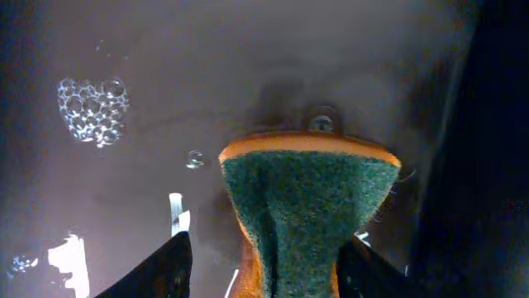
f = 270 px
gripper aim correction toward the sponge - 0.014 meters right; 0.028 meters up
camera range to the sponge - 0.082 meters
